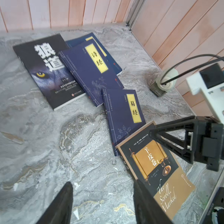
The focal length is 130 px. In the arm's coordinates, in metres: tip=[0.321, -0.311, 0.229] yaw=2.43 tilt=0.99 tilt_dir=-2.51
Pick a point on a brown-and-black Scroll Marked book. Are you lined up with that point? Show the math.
Brown-and-black Scroll Marked book: pixel (155, 168)
Going straight down, the gripper lands at: (72, 185)
Offset right in the image ≈ 0.213 m
Offset up in the image ≈ 0.037 m
Image right, in the arm's axes = (cos(yaw), sin(yaw)) = (cos(2.43), sin(2.43)) = (-0.757, 0.653)
Image up, in the arm's axes = (-sin(yaw), cos(yaw)) = (-0.653, -0.757)
Move = offset right × image right + offset up × image up = 0.213 × (-0.757, 0.653) + 0.037 × (-0.653, -0.757) = (-0.185, 0.111) m
New position = tip + move = (0.321, -0.311) + (-0.185, 0.111) = (0.136, -0.200) m
Length of the move = √((-0.185)² + 0.111²) = 0.216 m
Lined up (within 0.02 m)? 0.216 ≥ 0.02, so no
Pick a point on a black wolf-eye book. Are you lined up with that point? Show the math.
Black wolf-eye book: pixel (47, 71)
Going straight down, the gripper lands at: (72, 185)
Offset right in the image ≈ -0.098 m
Offset up in the image ≈ 0.258 m
Image right, in the arm's axes = (cos(yaw), sin(yaw)) = (cos(2.43), sin(2.43)) = (-0.757, 0.653)
Image up, in the arm's axes = (-sin(yaw), cos(yaw)) = (-0.653, -0.757)
Move = offset right × image right + offset up × image up = -0.098 × (-0.757, 0.653) + 0.258 × (-0.653, -0.757) = (-0.094, -0.259) m
New position = tip + move = (0.321, -0.311) + (-0.094, -0.259) = (0.227, -0.570) m
Length of the move = √((-0.094)² + (-0.259)²) = 0.276 m
Lined up (within 0.02 m)? 0.276 ≥ 0.02, so no
